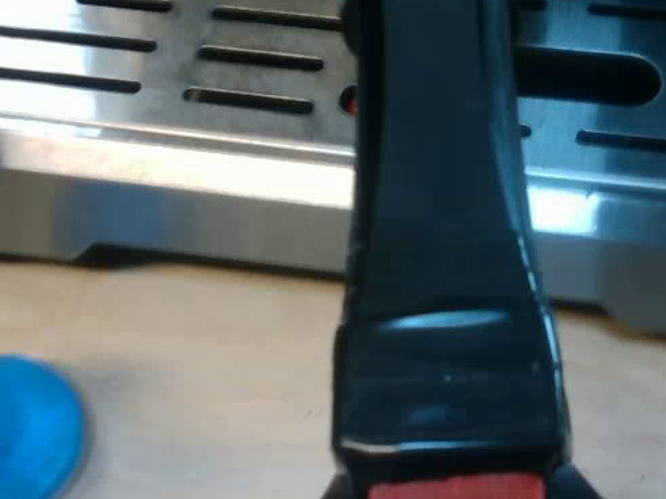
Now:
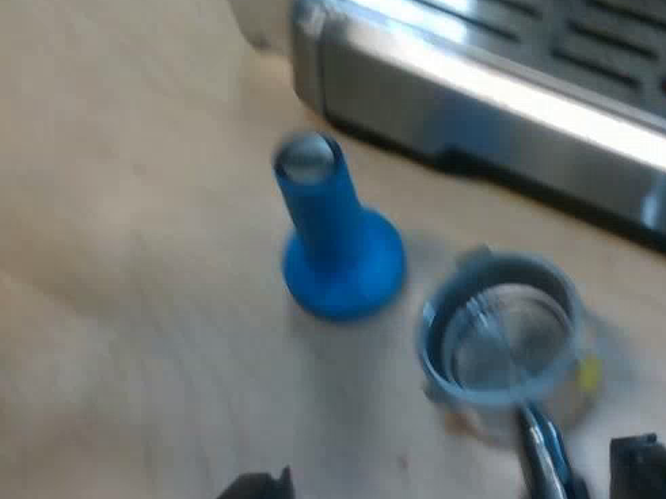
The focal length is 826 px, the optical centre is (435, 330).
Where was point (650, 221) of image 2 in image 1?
hidden
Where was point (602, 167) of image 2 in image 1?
[302, 224]
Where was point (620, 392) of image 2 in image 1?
hidden
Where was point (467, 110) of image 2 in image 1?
[99, 195]
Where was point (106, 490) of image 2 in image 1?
out of view
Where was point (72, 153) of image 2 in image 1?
out of view
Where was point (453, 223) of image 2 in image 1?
[140, 332]
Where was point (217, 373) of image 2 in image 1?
out of view
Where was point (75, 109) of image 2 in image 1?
out of view
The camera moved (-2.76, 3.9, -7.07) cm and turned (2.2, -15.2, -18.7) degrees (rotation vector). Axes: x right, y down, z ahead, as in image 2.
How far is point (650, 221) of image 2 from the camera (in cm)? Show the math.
In image 1: hidden, so can't triangulate
Depth ≈ 31.3 cm
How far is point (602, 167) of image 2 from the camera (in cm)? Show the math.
In image 1: (302, 224)
Lens distortion: small
Corrected for the turn = (302, 224) rotated by (-2.2, 15.2, 18.7) degrees = (555, 255)
Parallax in y = 255 - 167 = 88 px
Pixels from centre = 255 - 330 = -75 px
Depth = (focal length × move down - pixels from centre × move ahead) / parallax = (826 × 3.9 - (-75) × (-7.07)) / 88 = (3221.4 - 530.25) / 88 = 2691.15 / 88 = 30.6 cm
